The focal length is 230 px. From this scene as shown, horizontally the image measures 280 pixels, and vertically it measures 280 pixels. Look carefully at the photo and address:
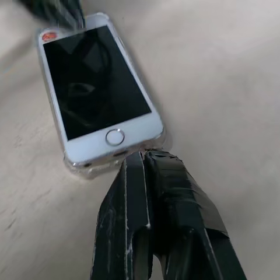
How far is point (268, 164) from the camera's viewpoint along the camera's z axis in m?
0.134

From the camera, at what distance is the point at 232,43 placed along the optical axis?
0.565 feet

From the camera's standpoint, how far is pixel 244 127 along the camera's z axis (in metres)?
0.144

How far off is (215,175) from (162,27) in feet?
0.393

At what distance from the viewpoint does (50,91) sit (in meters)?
0.139

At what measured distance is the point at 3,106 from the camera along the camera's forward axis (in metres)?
0.148

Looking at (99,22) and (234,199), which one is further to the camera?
(99,22)

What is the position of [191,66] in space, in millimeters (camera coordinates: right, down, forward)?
(35, -51, 163)

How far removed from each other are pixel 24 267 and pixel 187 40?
0.583ft

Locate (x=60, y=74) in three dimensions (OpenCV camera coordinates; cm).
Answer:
(-5.1, -4.2, 14.4)

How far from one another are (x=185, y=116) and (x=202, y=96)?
2.0cm

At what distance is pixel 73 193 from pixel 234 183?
88 mm

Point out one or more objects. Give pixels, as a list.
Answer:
- clear plastic phone case (81, 169)

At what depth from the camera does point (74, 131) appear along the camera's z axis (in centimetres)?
12.7

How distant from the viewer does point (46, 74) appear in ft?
0.475

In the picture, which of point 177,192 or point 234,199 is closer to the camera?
point 177,192

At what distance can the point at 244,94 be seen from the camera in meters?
0.153
